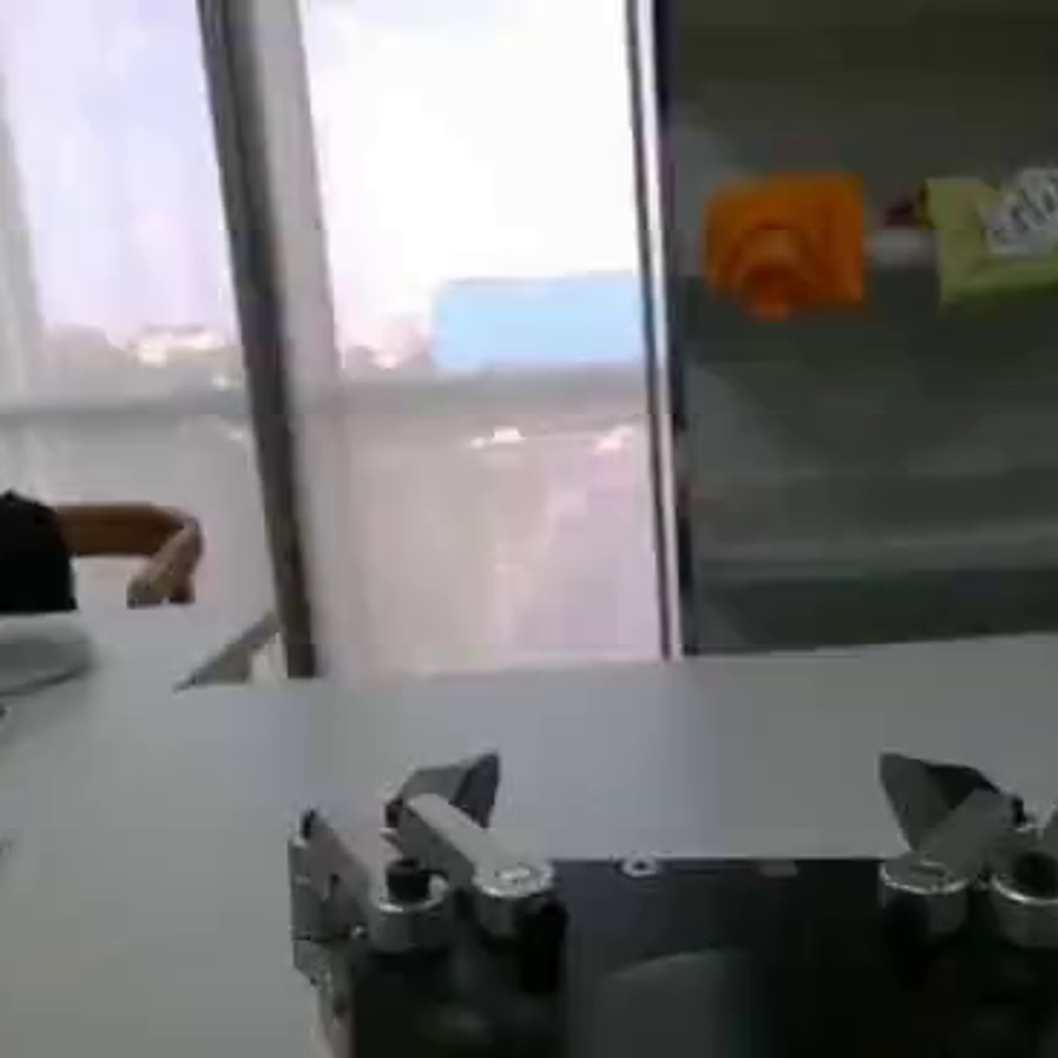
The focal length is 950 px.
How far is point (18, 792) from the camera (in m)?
0.47
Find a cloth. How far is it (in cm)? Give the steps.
Pixel: (789, 222)
Edge pixels: (705, 247), (863, 247)
Span in the image = 863 - 705 = 158 px
Real span ≈ 17.9 cm
Distance from the camera = focal length * real span / span in the image = 950 * 17.9 / 158 = 107.6 cm
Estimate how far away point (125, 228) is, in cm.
167.1
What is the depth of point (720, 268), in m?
1.08
